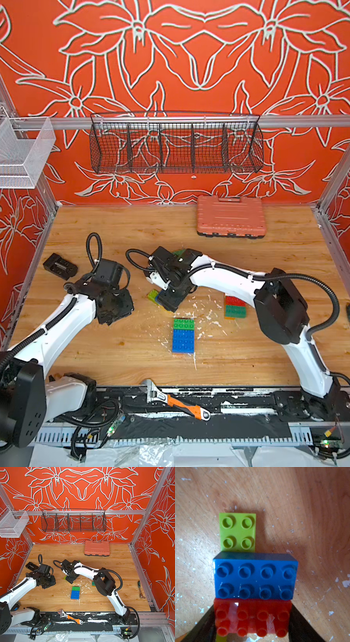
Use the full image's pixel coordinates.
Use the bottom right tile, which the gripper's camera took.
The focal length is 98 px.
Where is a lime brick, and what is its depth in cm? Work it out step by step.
Pixel: (237, 532)
Opposite edges: (219, 532), (255, 532)
Span in pixels = 255 − 219 = 36 px
True span ≈ 3.0 cm
Depth = focal length × true span / span in pixels = 98 × 3.0 / 36 = 8.2 cm
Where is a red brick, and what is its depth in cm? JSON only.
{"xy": [261, 608], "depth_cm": 7.4}
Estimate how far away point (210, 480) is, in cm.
9.5
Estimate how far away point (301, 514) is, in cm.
10.3
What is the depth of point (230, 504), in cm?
10.0
